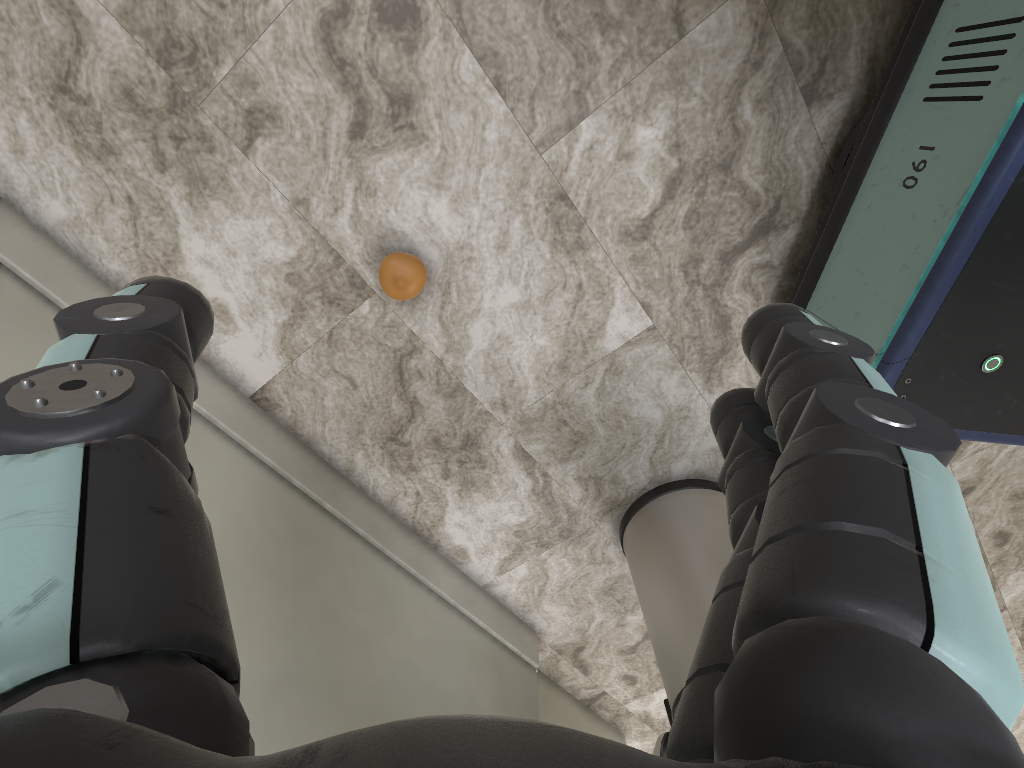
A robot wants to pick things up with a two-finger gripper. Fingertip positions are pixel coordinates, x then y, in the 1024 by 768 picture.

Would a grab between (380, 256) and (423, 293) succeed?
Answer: Yes

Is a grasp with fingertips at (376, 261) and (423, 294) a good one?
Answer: Yes

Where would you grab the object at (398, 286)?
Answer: [[375, 259], [429, 290]]

